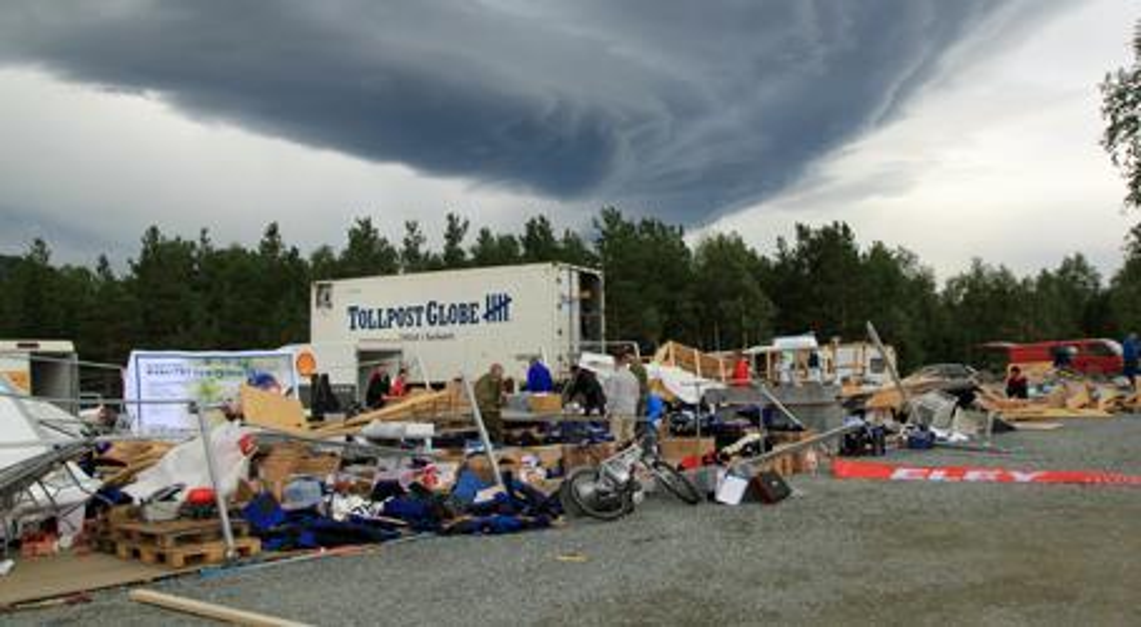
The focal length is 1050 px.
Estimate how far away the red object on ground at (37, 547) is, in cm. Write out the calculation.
Edges: (20, 547), (57, 544)
True span ~ 35.0 cm
Span in the image = sqrt((57 - 20)**2 + (547 - 544)**2) = 37 px
Depth = focal length * true span / span in the image = 1050 * 35.0 / 37 = 993.2 cm
